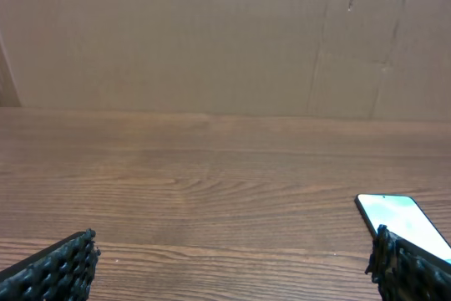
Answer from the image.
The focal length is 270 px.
**Question:** How far should the end effector advance along its axis to be level with the phone?
**Answer:** 20.0 centimetres.

**Question:** For alignment with the phone, would you move the gripper left or right?
**Answer:** Right.

